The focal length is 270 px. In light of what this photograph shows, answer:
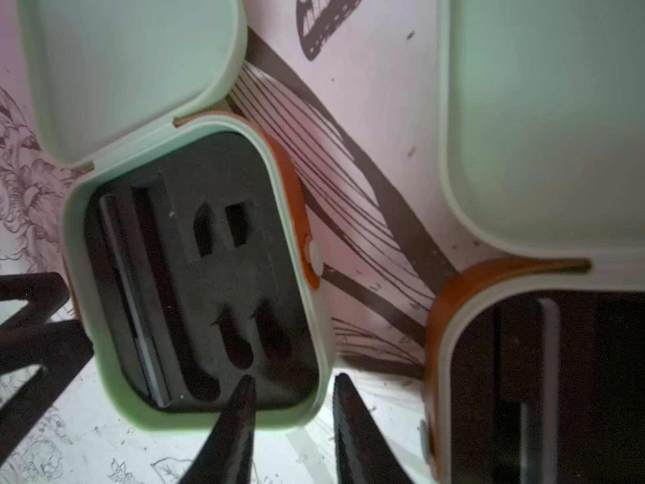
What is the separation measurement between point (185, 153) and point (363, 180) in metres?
0.07

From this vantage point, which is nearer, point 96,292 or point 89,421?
point 96,292

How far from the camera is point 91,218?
4.31 inches

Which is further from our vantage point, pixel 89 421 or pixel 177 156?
pixel 89 421

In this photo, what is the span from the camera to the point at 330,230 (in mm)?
103

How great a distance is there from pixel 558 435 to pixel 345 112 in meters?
0.11

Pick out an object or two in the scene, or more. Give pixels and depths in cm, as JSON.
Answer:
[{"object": "open mint-green case", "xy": [197, 272], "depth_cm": 10.6}]

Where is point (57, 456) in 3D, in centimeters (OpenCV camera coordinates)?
(-16.8, 12.7, 15.6)

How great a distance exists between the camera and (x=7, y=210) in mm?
140

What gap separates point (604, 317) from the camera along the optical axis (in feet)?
0.26

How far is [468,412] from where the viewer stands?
84mm

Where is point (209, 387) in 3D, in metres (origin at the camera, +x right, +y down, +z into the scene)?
(-0.049, 0.058, 0.112)

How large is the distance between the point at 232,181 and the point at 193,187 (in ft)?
0.06

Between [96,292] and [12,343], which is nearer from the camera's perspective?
[12,343]

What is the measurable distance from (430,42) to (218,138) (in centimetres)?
7.5

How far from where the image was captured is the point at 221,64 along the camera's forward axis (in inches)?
4.02

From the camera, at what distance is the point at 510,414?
8.5 cm

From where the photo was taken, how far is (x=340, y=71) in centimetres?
9.5
